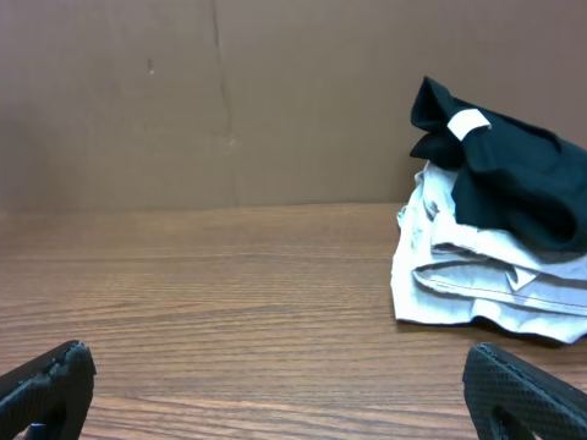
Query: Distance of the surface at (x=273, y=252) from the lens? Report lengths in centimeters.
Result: Its depth is about 51.0cm.
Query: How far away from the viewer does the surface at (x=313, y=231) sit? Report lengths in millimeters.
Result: The surface at (x=313, y=231) sits about 557mm away.
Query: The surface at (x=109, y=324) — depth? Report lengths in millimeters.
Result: It's roughly 396mm from the lens.
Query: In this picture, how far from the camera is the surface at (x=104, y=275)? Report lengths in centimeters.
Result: The surface at (x=104, y=275) sits about 48.1cm away.
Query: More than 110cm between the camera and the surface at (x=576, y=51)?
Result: no
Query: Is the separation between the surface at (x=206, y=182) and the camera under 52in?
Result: yes
